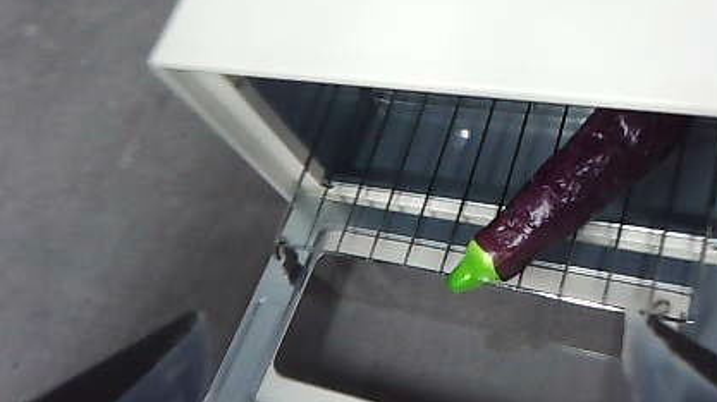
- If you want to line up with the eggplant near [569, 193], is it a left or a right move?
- Easy: right.
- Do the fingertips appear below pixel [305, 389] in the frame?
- No.
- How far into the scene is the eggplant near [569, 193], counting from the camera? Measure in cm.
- 39.6 cm, roughly.
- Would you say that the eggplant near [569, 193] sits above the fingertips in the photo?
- Yes.
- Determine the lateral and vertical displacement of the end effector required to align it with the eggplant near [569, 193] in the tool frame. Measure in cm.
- You'd move 7.5 cm to the right and 7.6 cm down.
